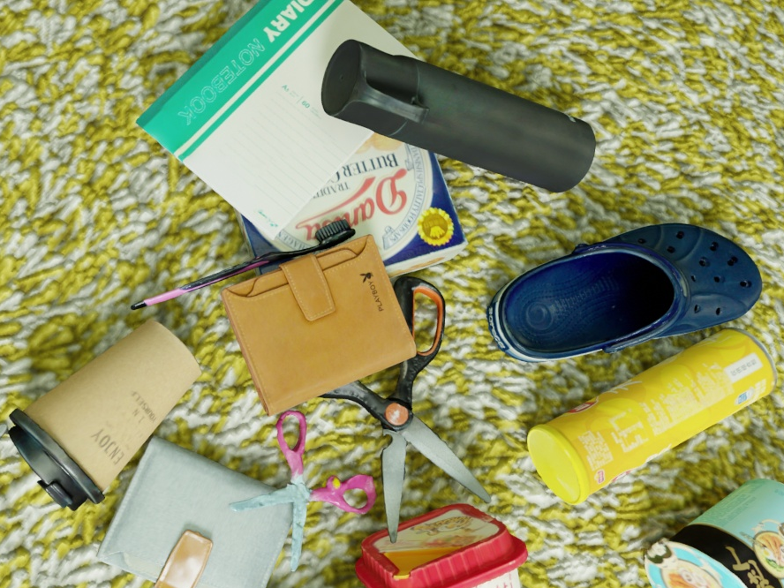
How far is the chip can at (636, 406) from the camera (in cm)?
69.6
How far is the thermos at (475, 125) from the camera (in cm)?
66.4
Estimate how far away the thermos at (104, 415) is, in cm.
61.2
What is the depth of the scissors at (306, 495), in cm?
64.3
